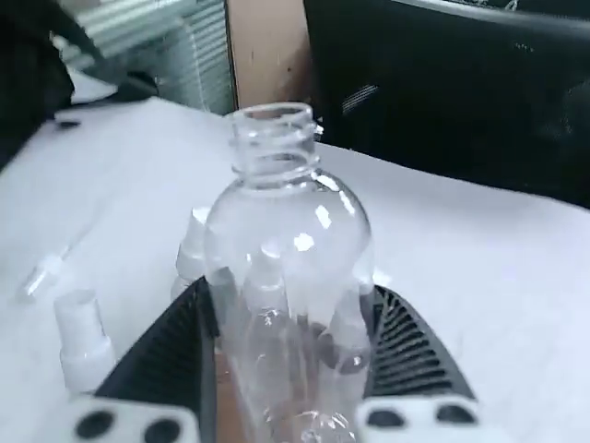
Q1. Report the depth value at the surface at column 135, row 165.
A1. About 461 millimetres.

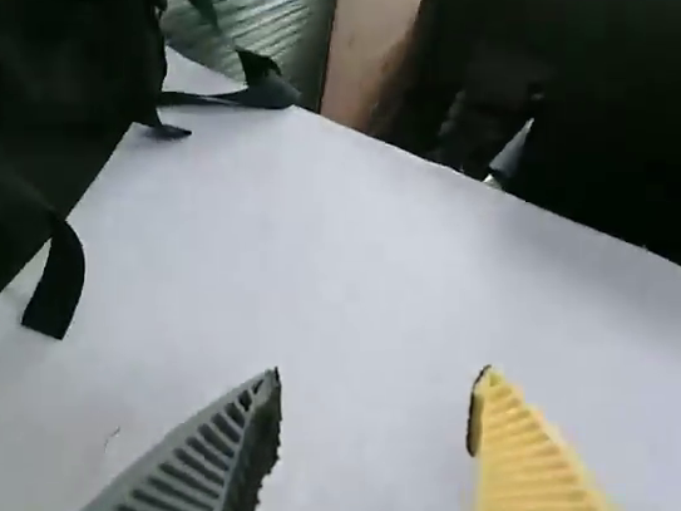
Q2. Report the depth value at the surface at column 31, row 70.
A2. About 344 millimetres.

